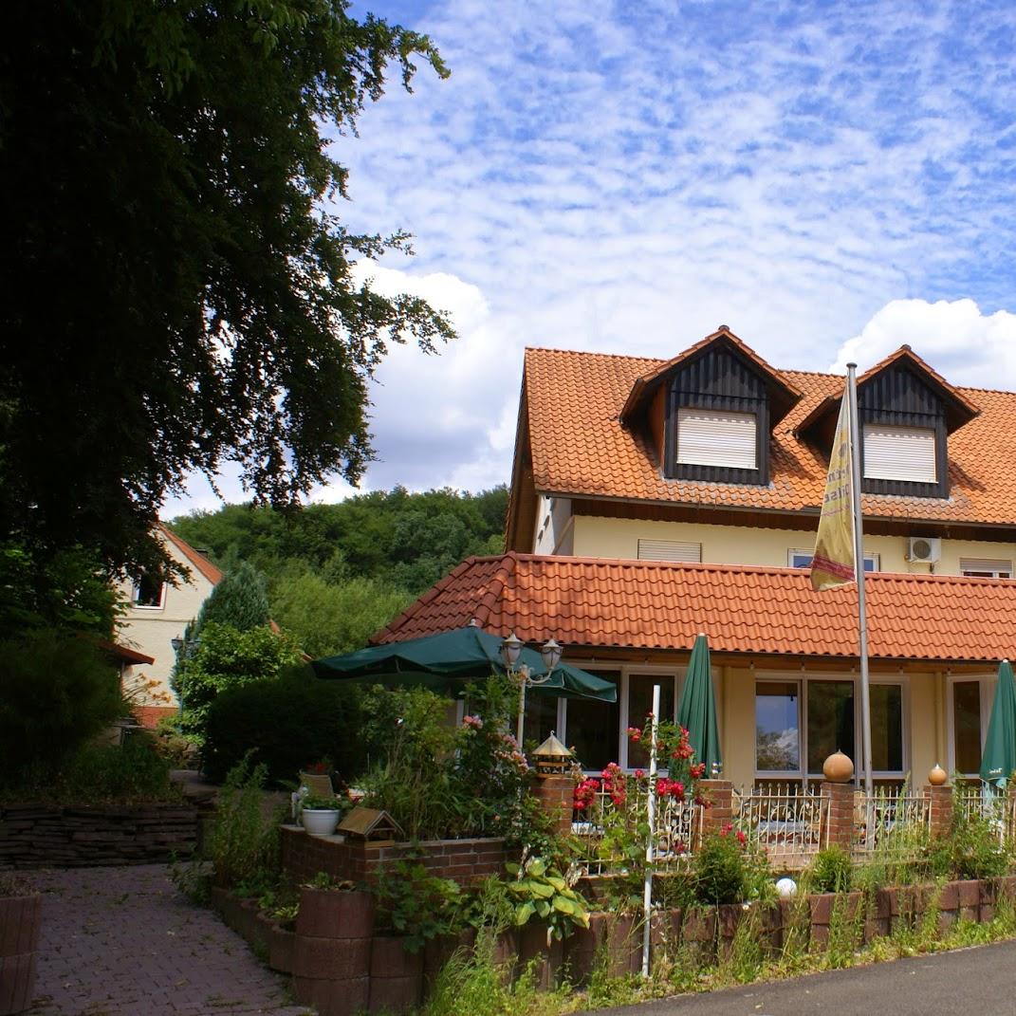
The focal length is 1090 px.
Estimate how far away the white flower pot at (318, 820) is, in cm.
889.1
